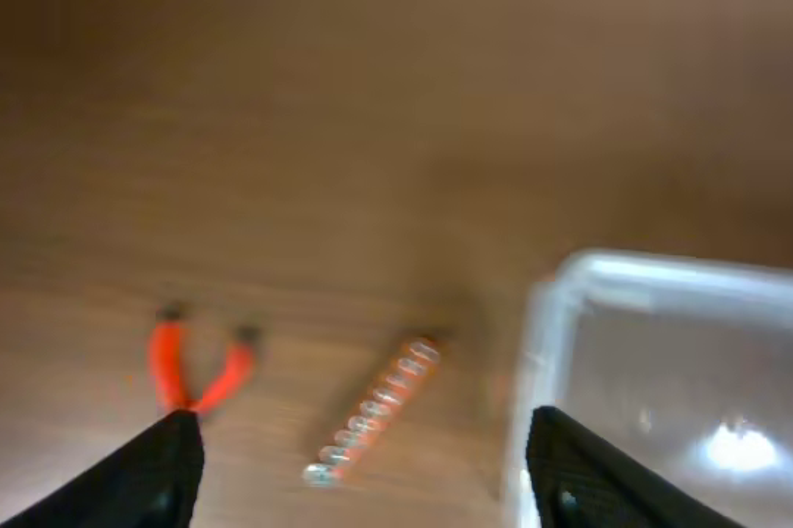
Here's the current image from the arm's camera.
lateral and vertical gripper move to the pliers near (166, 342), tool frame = 14.6 centimeters to the left and 12.9 centimeters down
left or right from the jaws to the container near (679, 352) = Right
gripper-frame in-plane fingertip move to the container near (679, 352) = 21.1 centimeters to the right and 12.3 centimeters down
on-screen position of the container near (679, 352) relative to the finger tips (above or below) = Above
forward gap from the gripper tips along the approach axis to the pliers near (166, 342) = 21.3 centimeters
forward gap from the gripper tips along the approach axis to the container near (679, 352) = 19.2 centimeters
